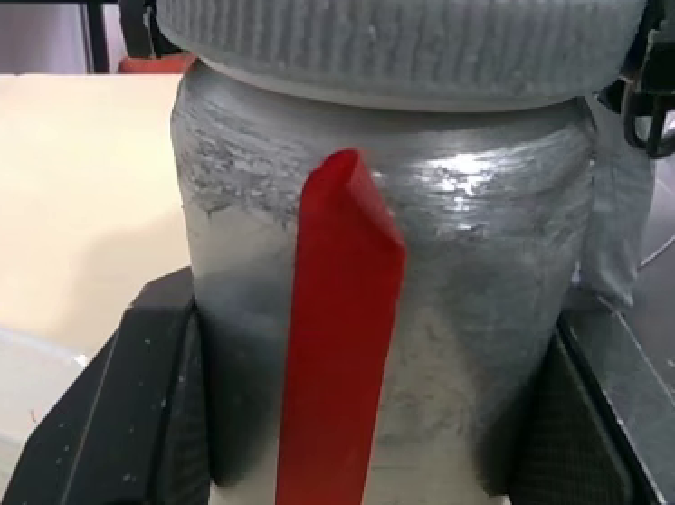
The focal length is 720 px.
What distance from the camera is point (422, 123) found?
62 millimetres

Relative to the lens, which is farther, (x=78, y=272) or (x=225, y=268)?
(x=78, y=272)

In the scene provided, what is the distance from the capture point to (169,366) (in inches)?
2.75

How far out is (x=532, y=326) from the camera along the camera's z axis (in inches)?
2.83

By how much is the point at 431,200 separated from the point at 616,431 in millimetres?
26

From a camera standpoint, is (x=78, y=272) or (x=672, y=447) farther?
(x=78, y=272)

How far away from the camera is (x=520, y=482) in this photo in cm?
8.5

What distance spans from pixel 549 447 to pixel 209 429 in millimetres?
38

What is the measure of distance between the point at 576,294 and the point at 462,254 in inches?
0.98

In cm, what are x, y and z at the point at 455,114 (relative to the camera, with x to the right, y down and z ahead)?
(1.0, -1.2, 6.2)

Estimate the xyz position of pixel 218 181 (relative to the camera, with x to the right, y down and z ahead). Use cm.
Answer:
(-1.2, -0.7, 6.8)

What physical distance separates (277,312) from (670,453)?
0.037 meters

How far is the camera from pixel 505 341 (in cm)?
7.1

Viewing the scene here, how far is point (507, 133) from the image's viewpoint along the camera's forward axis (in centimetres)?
6.4

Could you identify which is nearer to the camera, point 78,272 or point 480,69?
point 480,69

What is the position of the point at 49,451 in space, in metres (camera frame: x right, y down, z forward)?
(-0.026, 0.018, 0.063)

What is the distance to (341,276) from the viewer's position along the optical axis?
0.064 m

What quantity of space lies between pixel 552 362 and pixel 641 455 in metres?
0.016

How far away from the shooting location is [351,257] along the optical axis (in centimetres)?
6.3

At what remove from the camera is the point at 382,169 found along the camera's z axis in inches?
2.43

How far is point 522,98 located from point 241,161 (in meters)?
0.026
